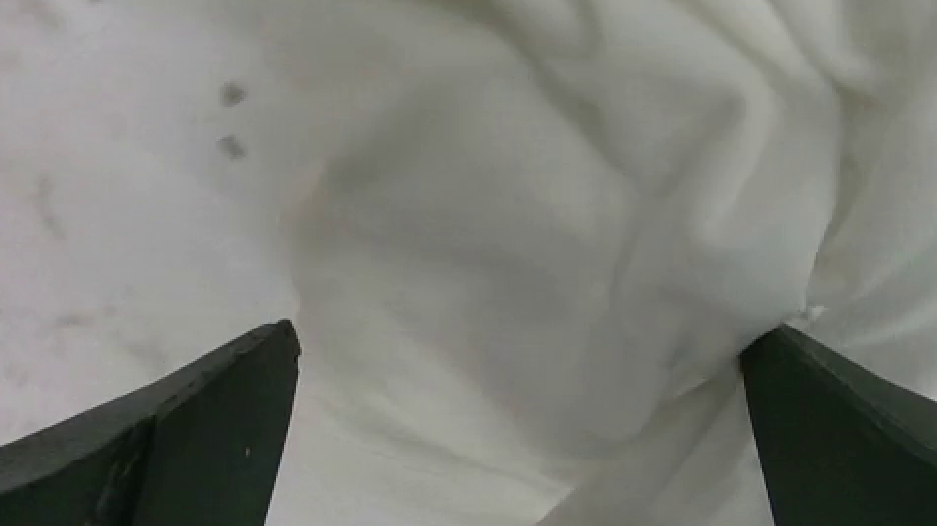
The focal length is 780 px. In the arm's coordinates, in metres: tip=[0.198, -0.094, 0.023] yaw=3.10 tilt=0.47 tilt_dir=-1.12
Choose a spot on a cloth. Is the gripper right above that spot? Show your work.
Cloth: at (666, 58)
Where the gripper would land: (532, 301)
Gap right in the picture ≈ 0.023 m
Gap up in the picture ≈ 0.051 m
Picture right, in the arm's axes = (cos(yaw), sin(yaw)) = (cos(3.10), sin(3.10)) = (-0.999, 0.042)
Picture up, in the arm's axes = (-sin(yaw), cos(yaw)) = (-0.042, -0.999)
Move = gap right × picture right + gap up × picture up = 0.023 × (-0.999, 0.042) + 0.051 × (-0.042, -0.999) = (-0.025, -0.050) m
New position = tip + move = (0.198, -0.094) + (-0.025, -0.050) = (0.173, -0.144) m
Length of the move = √((-0.025)² + (-0.050)²) = 0.056 m
Lined up (within 0.02 m)? 0.056 ≥ 0.02, so no
